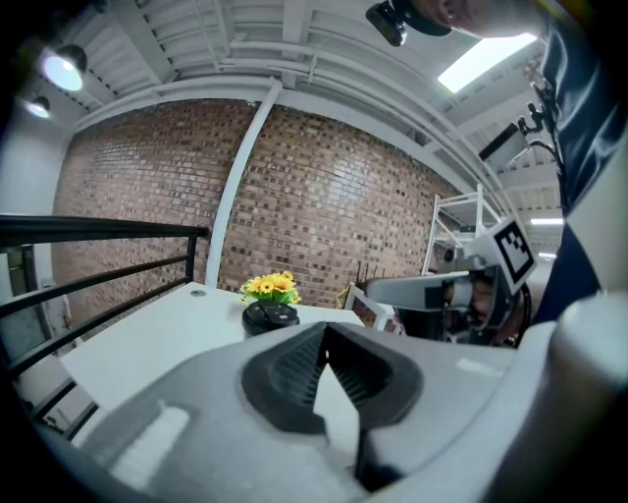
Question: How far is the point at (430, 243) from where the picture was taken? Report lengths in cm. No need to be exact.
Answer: 147 cm or so.

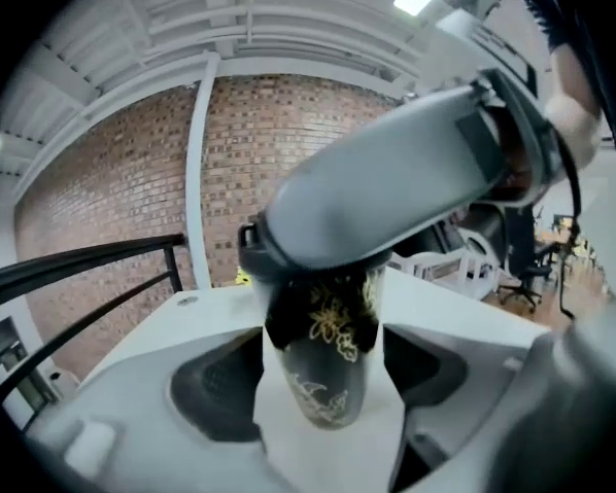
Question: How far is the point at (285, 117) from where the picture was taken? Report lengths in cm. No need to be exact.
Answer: 102 cm or so.

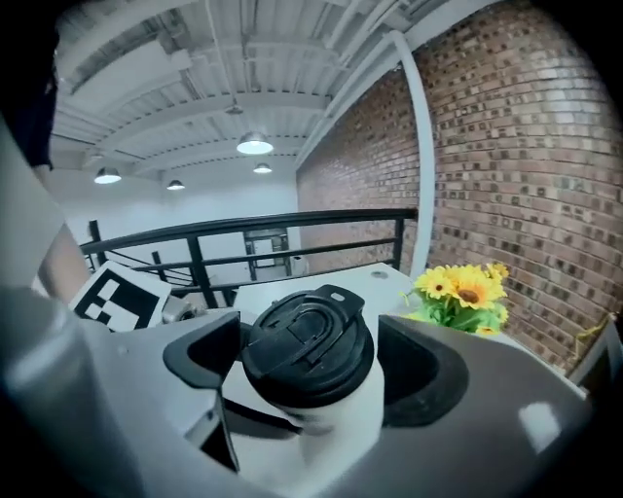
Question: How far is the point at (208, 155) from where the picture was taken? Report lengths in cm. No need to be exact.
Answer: 316 cm or so.

